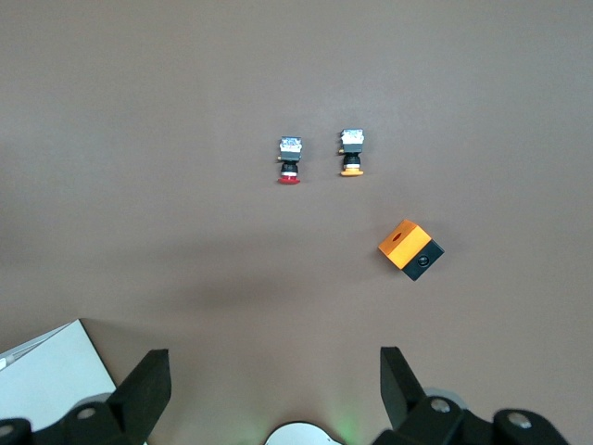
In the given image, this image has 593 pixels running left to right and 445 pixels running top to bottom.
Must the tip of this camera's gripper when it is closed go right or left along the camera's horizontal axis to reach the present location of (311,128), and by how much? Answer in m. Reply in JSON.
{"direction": "right", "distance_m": 0.034}

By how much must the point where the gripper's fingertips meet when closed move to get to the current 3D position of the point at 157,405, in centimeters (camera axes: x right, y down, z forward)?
(-4.3, 1.0, -2.8)

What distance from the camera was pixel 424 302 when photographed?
68.0 centimetres

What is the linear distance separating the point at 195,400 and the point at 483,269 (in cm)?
61.5

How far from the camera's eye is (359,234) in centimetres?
66.0

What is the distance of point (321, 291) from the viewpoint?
677 mm

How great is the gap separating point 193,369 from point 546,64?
33.49 inches

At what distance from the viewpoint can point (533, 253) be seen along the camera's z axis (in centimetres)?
66.3

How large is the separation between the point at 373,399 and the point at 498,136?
0.55 meters

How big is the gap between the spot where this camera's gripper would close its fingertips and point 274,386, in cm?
60.5

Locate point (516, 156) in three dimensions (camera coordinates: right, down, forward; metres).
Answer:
(0.389, -0.121, 0.636)

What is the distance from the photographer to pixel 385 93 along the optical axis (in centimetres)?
62.0

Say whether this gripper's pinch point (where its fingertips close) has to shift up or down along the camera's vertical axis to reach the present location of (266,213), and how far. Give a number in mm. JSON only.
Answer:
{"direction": "up", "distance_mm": 78}

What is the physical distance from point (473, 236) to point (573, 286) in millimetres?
219

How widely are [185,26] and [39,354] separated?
58.7cm

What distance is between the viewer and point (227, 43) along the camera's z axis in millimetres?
608

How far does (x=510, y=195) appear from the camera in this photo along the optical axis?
2.122ft

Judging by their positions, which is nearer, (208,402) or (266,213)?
(266,213)

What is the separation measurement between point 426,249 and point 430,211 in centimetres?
9.8

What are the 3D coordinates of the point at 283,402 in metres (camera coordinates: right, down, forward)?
(-0.031, 0.358, 0.714)

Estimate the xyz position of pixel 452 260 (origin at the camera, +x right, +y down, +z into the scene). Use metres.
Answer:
(0.287, 0.069, 0.667)

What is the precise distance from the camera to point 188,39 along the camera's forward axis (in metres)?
0.61

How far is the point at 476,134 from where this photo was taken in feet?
2.07

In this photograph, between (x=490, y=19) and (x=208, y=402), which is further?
(x=208, y=402)
